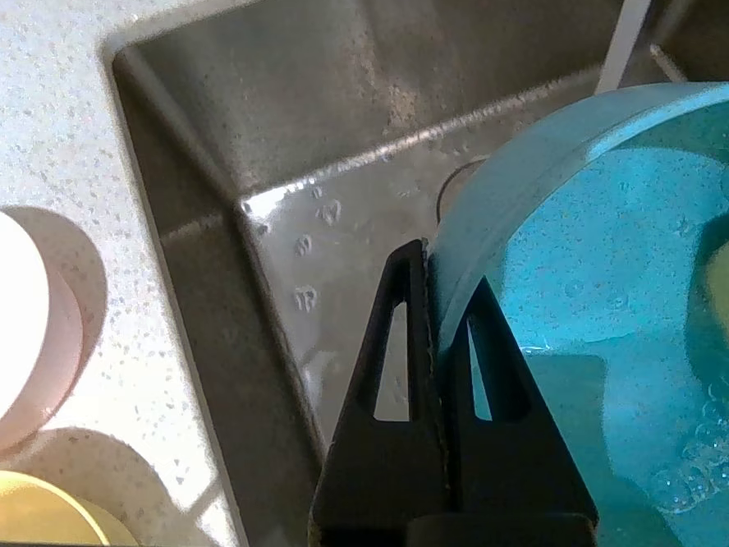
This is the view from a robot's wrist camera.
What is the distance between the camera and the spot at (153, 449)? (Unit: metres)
Around 0.252m.
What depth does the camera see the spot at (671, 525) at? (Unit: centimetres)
Around 14.2cm.
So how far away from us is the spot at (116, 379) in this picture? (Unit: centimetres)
Around 26.8cm.
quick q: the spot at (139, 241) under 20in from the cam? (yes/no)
Yes.
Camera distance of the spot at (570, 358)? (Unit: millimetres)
Around 165mm.
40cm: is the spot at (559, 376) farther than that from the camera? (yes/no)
No.
